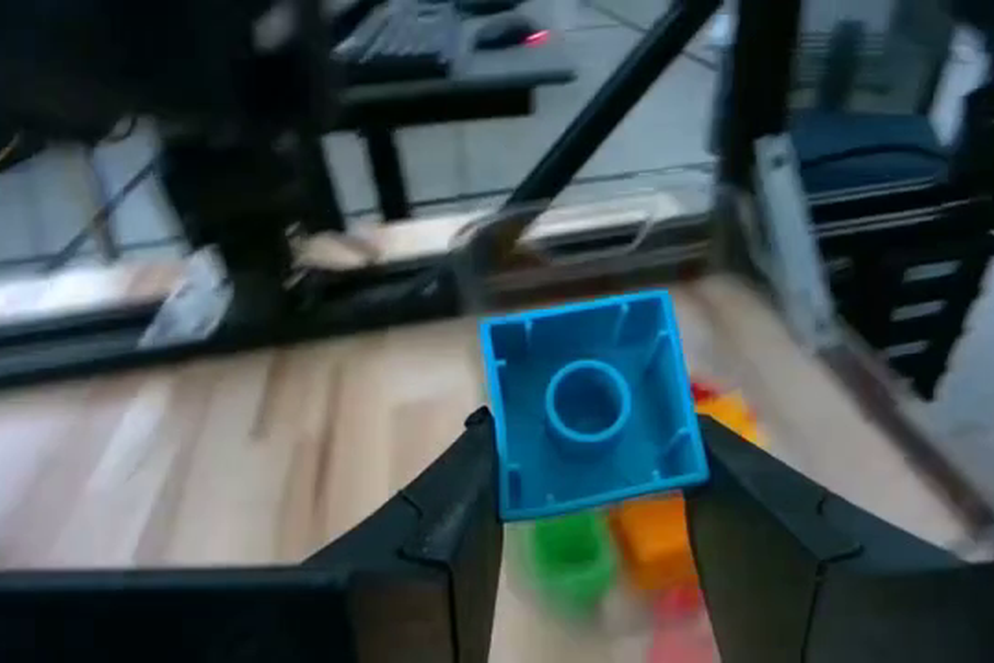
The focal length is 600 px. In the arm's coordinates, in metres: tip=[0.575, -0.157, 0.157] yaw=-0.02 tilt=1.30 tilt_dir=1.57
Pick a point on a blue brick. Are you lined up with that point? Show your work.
Blue brick: pixel (589, 404)
Where the gripper would land if lowered straight down: (596, 441)
Error right in the picture ~ -0.001 m
Error up in the picture ~ -0.002 m
Picture right, in the arm's axes = (cos(yaw), sin(yaw)) = (cos(-0.02), sin(-0.02)) = (1.000, -0.020)
Picture up, in the arm's axes = (-sin(yaw), cos(yaw)) = (0.020, 1.000)
Move = error right * picture right + error up * picture up = -0.001 * (1.000, -0.020) + (-0.002) * (0.020, 1.000) = (-0.001, -0.002) m
New position = tip + move = (0.575, -0.157) + (-0.001, -0.002) = (0.574, -0.159) m
Distance to move = sqrt((-0.001)**2 + (-0.002)**2) = 0.002 m
Lined up (within 0.02 m)? 0.002 < 0.02, so yes
